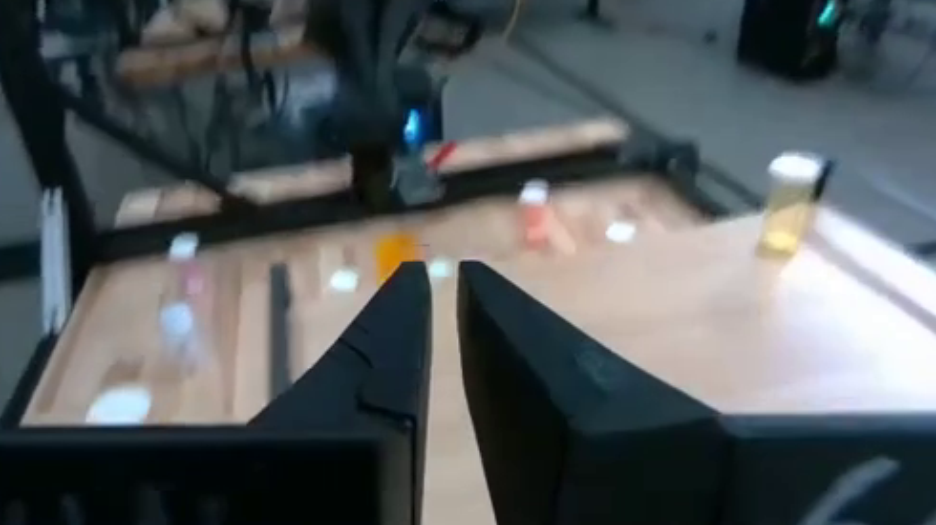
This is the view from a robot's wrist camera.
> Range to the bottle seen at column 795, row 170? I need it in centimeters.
38.6 cm
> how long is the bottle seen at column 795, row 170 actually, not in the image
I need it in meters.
0.070 m
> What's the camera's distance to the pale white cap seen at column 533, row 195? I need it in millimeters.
783 mm
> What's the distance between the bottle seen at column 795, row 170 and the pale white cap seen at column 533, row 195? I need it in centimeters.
40.5 cm
